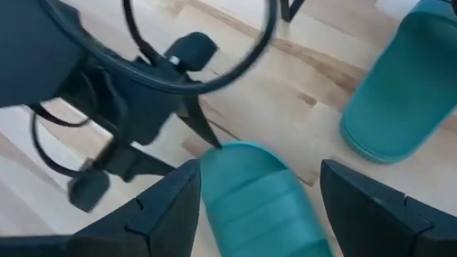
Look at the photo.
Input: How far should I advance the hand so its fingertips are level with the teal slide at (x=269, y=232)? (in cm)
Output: about 14.0 cm
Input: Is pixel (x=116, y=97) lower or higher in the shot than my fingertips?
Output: higher
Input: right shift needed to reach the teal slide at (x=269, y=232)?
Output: yes
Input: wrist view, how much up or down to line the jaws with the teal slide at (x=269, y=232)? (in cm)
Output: 14.9 cm down
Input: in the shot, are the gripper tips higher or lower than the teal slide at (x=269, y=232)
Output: higher
